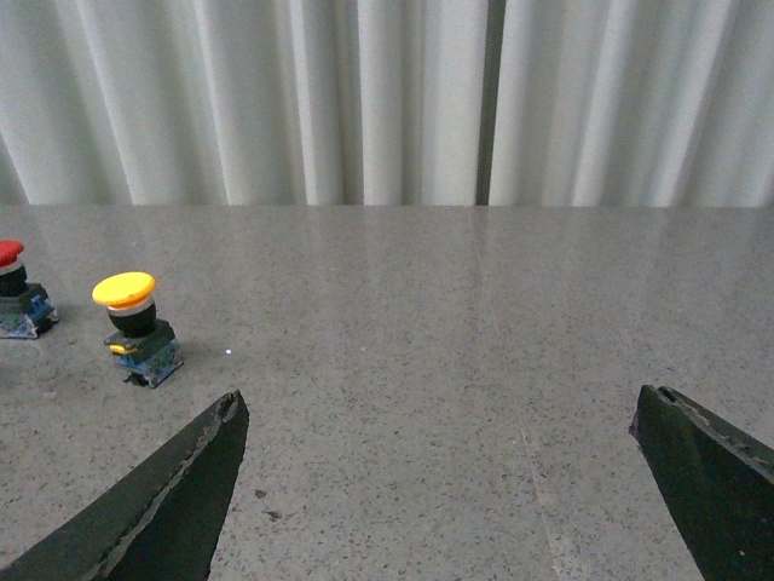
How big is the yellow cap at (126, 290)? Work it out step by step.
True span: about 3.7 cm
Opposite edges: (93, 290), (151, 290)
Apparent span = 151 - 93 = 58 px
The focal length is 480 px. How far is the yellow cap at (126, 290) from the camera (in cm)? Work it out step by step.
Depth = focal length * true span / apparent span = 480 * 3.7 / 58 = 30.6 cm
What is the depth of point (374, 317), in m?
0.426
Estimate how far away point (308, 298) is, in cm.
45.6
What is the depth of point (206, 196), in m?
0.735
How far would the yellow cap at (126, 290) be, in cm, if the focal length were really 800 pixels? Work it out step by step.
Depth = focal length * true span / apparent span = 800 * 3.7 / 58 = 51.0 cm
